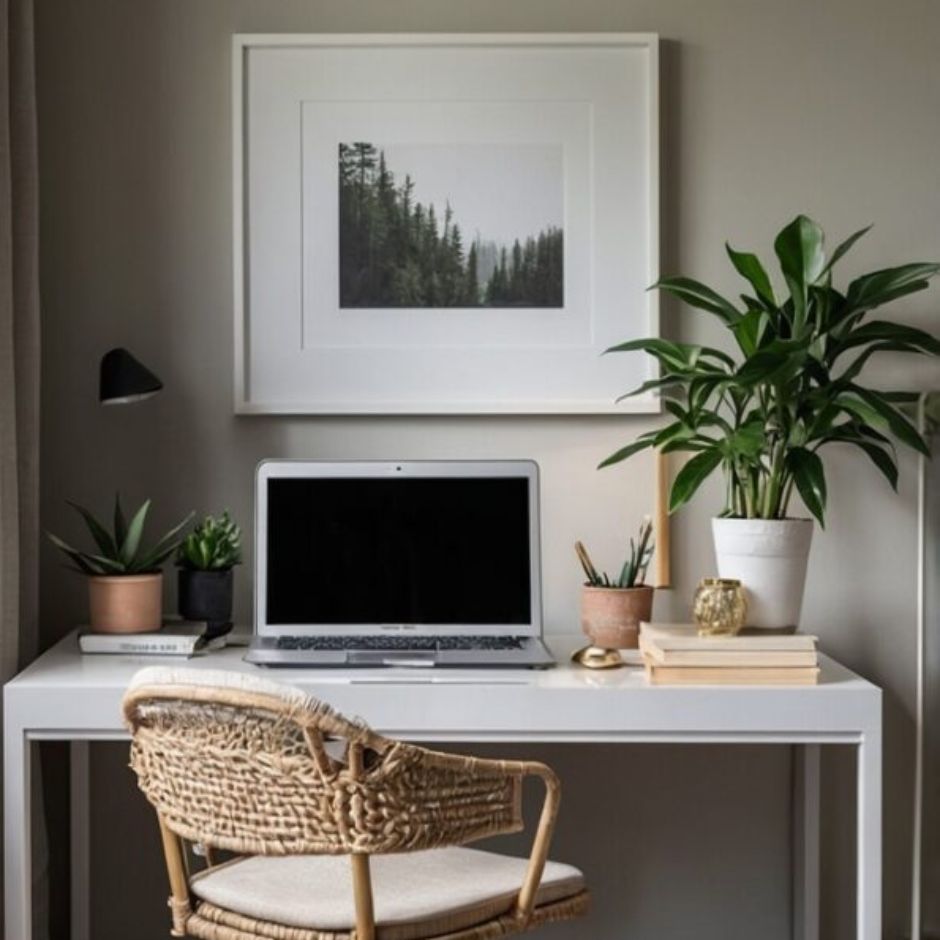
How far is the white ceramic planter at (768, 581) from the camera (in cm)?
267.4
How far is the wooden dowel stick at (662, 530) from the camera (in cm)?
284.6
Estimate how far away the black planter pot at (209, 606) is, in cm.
284.8
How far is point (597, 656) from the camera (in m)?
2.662
